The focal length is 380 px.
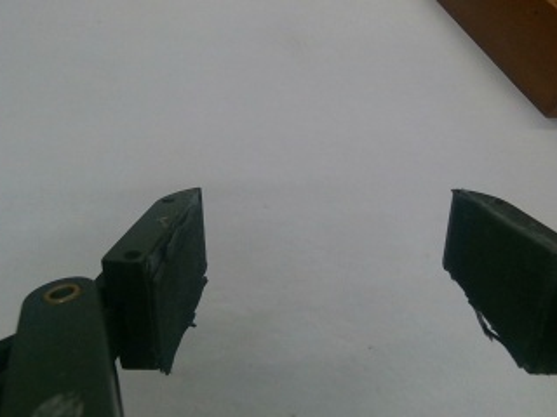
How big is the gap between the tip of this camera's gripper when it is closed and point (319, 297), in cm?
4.5

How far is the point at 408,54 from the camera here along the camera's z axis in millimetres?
279

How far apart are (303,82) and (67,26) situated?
0.470ft

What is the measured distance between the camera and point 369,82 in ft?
0.802

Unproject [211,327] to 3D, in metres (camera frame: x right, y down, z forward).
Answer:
(-0.023, 0.041, 0.129)

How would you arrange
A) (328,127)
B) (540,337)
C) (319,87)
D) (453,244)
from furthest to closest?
(319,87) → (328,127) → (453,244) → (540,337)

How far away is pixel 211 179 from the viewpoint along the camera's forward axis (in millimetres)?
170

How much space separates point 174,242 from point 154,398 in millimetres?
64

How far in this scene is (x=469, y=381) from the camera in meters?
0.132

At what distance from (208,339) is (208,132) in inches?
4.06

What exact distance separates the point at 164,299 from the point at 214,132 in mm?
132

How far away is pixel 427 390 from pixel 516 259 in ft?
0.246

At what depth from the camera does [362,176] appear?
0.617ft

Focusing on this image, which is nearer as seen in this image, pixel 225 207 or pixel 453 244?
pixel 453 244

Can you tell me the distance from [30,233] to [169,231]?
0.095 meters

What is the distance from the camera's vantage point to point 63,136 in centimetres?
17.1

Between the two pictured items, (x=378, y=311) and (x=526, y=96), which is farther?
(x=526, y=96)

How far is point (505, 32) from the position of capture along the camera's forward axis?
282 mm

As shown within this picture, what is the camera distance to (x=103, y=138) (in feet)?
0.571

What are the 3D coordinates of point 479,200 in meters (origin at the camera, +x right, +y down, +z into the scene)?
(0.048, -0.002, 0.088)

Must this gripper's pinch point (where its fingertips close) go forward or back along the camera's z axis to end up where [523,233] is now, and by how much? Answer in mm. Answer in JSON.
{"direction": "back", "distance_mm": 39}

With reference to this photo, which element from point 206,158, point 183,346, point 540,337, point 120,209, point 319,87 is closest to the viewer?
point 540,337

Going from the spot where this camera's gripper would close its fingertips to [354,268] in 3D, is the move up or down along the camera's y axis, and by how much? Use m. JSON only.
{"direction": "down", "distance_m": 0.022}

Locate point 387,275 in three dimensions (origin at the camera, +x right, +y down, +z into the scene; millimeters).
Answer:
(45, 28, 154)

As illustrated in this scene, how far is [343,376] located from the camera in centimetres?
12.6

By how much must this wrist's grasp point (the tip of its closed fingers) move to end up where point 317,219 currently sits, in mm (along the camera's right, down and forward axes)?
(5, 3, 55)

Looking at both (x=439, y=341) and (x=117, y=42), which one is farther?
(x=117, y=42)
